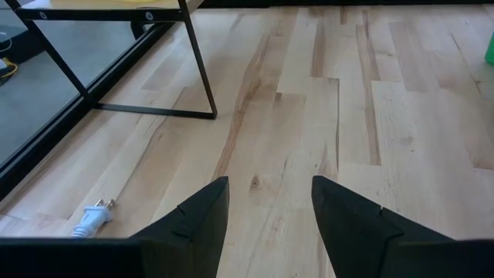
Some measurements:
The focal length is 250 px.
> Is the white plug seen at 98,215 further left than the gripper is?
Yep.
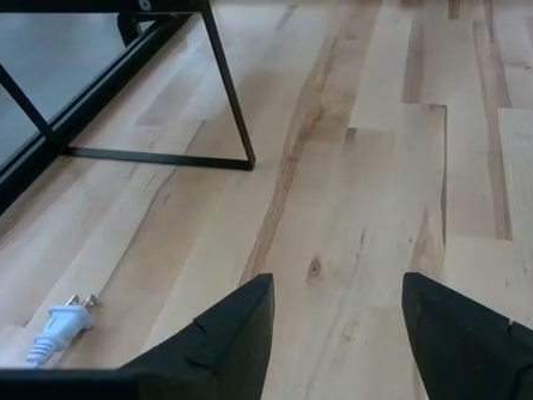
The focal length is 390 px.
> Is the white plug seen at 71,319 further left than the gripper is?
Yep.
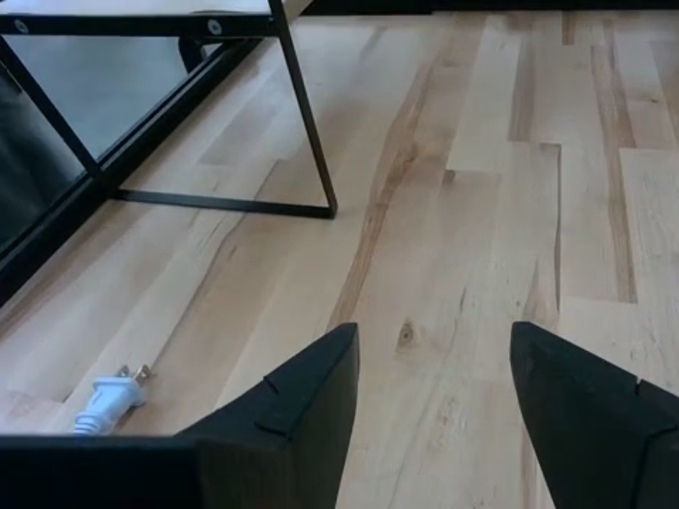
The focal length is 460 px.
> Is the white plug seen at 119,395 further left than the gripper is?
Yep.
